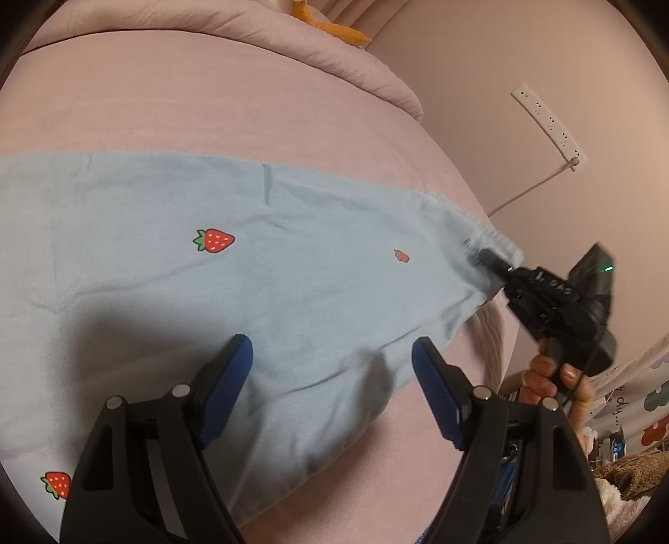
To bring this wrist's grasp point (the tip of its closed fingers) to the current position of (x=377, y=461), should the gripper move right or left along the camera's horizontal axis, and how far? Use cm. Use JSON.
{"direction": "right", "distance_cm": 2.4}

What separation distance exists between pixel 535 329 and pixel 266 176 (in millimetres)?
288

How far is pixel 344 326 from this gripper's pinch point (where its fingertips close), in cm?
1.6

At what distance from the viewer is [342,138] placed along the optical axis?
27.3 cm

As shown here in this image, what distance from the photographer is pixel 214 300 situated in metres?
0.108

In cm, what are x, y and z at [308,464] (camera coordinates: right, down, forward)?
(-1.2, 8.7, 9.4)

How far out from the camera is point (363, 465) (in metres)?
0.109

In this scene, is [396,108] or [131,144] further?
[396,108]

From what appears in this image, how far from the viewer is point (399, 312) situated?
178 mm

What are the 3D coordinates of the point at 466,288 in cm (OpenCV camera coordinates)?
(13.8, 1.5, 24.7)

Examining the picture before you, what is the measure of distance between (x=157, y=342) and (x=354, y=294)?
116 millimetres

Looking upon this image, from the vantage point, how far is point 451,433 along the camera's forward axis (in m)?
0.065

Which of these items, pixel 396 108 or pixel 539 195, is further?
pixel 539 195

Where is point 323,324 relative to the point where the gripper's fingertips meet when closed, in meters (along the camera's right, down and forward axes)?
(-0.007, -0.008, 0.007)

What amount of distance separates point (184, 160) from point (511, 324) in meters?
0.487

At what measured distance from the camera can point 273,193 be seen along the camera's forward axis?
0.539 feet

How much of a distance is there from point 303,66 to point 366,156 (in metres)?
0.272

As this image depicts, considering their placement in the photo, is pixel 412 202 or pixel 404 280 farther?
pixel 412 202

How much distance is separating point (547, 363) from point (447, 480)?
6.00 inches

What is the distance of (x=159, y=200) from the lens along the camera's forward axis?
0.109 meters

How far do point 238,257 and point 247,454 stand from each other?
3.74 inches

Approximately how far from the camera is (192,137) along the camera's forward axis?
14.3 cm

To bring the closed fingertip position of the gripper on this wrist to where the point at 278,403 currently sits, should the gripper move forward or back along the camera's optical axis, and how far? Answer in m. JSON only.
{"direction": "back", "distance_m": 0.028}

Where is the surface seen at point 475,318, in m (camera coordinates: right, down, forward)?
(0.165, 0.052, 0.270)

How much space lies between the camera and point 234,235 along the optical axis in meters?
0.131

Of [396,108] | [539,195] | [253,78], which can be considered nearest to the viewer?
[253,78]

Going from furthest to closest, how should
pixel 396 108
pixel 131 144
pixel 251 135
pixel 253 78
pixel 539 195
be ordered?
pixel 539 195 → pixel 396 108 → pixel 253 78 → pixel 251 135 → pixel 131 144
